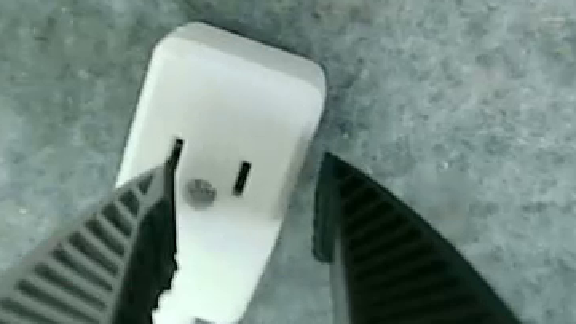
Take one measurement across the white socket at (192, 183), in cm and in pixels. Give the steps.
Actual size: about 2.9 cm
Edge pixels: (122, 159), (284, 214)
Size in the image = sqrt((284 - 122)^2 + (214 - 159)^2) = 171 px
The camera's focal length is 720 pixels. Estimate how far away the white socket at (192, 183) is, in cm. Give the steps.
Distance = focal length * actual size / size in the image = 720 * 2.9 / 171 = 12.2 cm
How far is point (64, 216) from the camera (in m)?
0.151
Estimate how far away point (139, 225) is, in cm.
10.6
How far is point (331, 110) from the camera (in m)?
0.135
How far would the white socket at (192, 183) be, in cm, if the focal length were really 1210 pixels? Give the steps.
Distance = focal length * actual size / size in the image = 1210 * 2.9 / 171 = 20.5 cm
